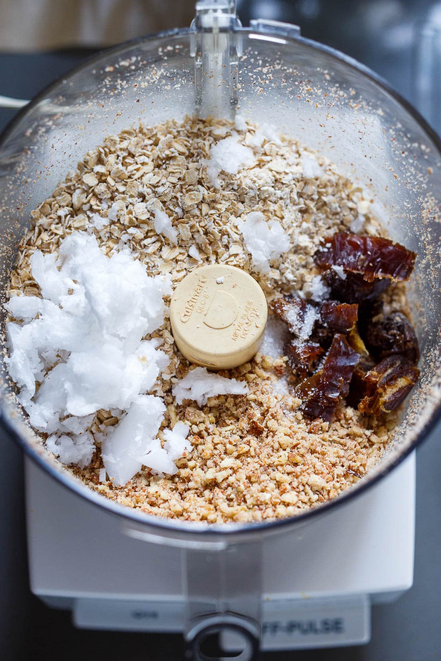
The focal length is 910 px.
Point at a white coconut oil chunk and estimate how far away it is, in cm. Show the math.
Location: (88, 351)
Endpoints: (81, 232), (110, 476)
Size in pixels = sqrt((110 - 81)^2 + (476 - 232)^2) = 246 px
Real size ≈ 10.8 cm
Distance = focal length * real size / size in pixels = 910 * 10.8 / 246 = 40.0 cm
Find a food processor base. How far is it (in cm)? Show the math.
Location: (292, 574)
Endpoints: (30, 563), (411, 568)
Size in pixels = sqrt((411 - 30)^2 + (568 - 563)^2) = 381 px
Real size ≈ 16.4 cm
Distance = focal length * real size / size in pixels = 910 * 16.4 / 381 = 39.2 cm
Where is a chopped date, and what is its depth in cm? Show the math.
Location: (368, 257)
Endpoints: (319, 250), (414, 264)
Size in pixels = sqrt((414 - 319)^2 + (264 - 250)^2) = 96 px
Real size ≈ 4.6 cm
Distance = focal length * real size / size in pixels = 910 * 4.6 / 96 = 43.6 cm
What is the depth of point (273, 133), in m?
0.449
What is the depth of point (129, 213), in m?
0.421
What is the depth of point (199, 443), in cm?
40.6
